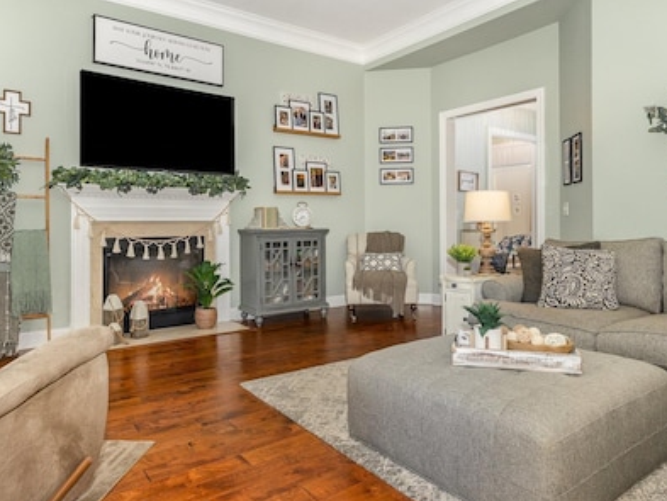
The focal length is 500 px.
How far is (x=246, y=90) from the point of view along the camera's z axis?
5.07 m

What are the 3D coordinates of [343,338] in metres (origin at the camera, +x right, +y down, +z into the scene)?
(0.09, 0.75, 4.31)

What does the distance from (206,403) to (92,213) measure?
219cm

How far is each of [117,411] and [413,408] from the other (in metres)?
1.66

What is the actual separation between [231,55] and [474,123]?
340 cm

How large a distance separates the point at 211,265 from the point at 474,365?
316 cm

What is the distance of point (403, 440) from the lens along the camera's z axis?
198cm

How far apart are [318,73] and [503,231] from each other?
396 cm

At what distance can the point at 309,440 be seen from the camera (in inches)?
91.9

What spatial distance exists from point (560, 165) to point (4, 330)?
15.6 feet

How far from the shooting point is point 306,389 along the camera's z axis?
3000 millimetres

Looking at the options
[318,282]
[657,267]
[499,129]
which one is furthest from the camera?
[499,129]

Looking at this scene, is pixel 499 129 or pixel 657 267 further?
pixel 499 129

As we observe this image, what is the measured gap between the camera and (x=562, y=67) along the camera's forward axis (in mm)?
4464

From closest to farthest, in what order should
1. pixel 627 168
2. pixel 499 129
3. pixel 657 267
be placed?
pixel 657 267, pixel 627 168, pixel 499 129

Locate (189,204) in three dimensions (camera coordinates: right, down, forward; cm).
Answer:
(-134, -43, 462)

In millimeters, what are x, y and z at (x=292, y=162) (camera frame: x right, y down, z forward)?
(-443, -975, 5427)

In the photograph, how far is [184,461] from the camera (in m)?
2.16

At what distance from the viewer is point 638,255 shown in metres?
3.14

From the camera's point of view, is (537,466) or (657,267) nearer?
(537,466)

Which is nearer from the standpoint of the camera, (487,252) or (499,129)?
(487,252)

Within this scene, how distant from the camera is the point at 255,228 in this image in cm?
494

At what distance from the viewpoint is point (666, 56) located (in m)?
3.36
